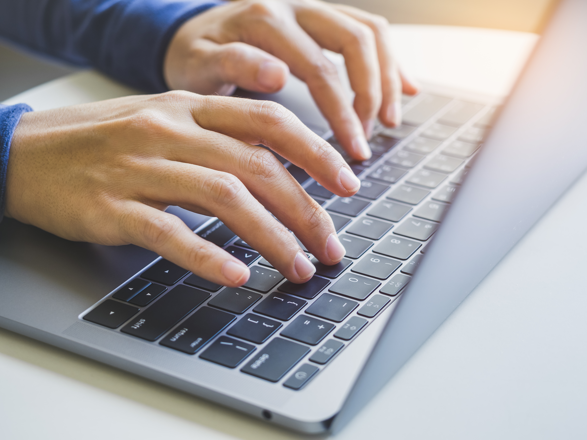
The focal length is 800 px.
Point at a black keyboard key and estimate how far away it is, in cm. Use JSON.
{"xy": [165, 313], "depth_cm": 35.3}
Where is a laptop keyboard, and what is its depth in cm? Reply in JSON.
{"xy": [338, 290], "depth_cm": 36.3}
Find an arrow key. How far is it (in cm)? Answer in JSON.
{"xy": [111, 314], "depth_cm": 35.1}
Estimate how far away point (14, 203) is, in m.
0.406
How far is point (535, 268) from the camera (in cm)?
39.0
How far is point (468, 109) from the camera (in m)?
0.544
